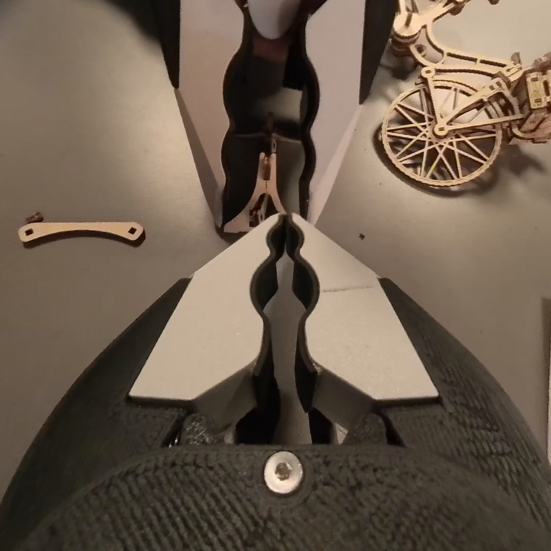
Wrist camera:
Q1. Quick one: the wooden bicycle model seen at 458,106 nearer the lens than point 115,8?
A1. yes

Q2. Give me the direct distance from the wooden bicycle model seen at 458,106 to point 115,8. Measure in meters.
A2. around 0.234 m

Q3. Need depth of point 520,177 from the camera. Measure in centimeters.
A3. around 18.4 cm

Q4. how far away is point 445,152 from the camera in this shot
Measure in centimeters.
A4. around 18.4 cm

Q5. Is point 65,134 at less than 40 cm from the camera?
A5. yes

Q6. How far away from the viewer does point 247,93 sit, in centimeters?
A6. around 19.4 cm

